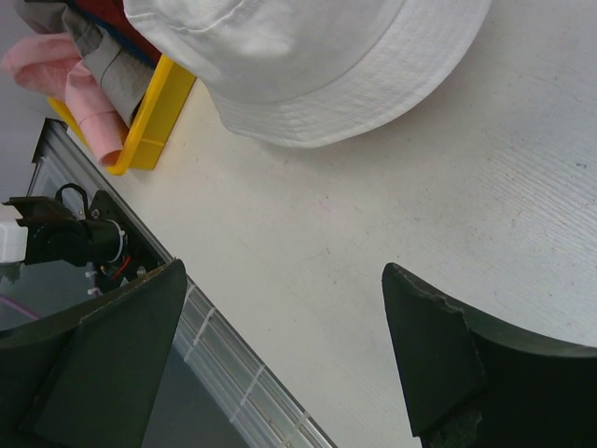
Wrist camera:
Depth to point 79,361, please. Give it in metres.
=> 0.077 metres from the camera.
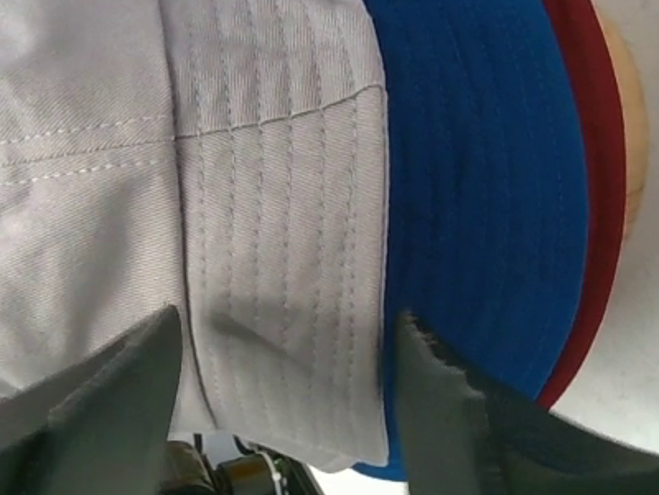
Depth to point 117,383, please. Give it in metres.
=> 0.100 metres from the camera.
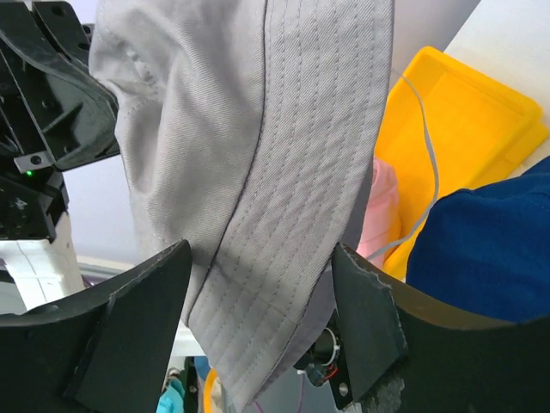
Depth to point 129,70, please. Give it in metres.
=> 0.166 metres from the camera.
